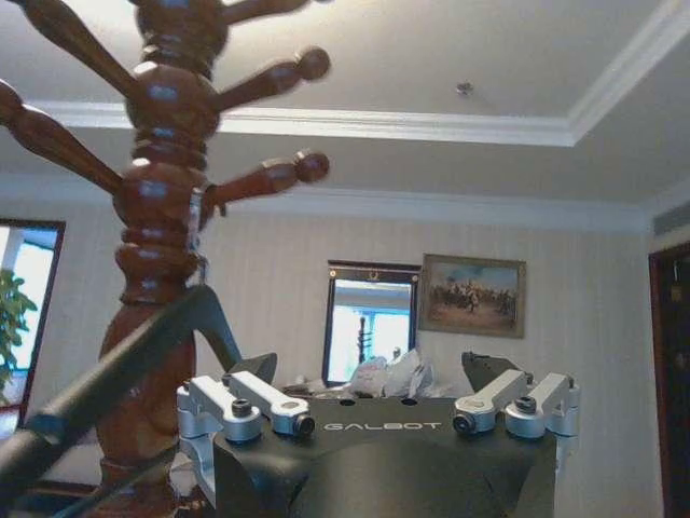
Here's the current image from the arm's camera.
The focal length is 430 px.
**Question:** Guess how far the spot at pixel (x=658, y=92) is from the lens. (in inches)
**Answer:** 79.3 in

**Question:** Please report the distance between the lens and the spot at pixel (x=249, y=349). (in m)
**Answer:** 3.398 m

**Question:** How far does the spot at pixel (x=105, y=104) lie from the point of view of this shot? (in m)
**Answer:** 2.729 m

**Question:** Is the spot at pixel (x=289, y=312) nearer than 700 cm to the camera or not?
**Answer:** yes

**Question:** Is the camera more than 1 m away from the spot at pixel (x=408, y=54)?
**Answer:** yes

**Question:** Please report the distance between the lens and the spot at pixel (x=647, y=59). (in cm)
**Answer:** 185.2 cm

